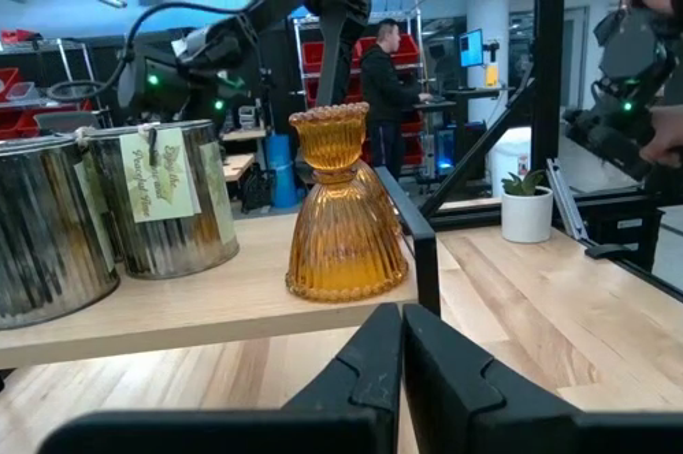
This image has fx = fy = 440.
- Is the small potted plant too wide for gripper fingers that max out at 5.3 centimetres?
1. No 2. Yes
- 2
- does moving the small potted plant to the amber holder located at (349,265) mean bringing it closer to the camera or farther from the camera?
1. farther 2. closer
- 2
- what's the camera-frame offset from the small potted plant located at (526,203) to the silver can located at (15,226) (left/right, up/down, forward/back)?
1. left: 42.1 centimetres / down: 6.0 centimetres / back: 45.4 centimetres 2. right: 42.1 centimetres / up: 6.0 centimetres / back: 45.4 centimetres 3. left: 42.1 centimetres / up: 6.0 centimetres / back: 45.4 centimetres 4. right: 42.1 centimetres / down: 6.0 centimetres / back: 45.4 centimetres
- 1
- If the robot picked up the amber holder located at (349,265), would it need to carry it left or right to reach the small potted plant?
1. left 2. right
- 2
